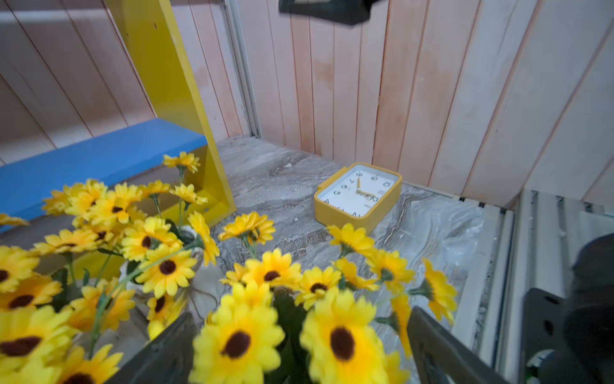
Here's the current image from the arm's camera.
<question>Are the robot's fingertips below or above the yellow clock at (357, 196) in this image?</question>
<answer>Below.</answer>
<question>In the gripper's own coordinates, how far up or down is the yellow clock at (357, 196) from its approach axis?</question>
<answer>Down 7.4 cm.</answer>
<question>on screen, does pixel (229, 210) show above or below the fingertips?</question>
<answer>Above.</answer>
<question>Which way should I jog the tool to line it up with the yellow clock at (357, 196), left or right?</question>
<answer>Right.</answer>
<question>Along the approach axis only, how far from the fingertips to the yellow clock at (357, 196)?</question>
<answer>About 25.7 cm.</answer>
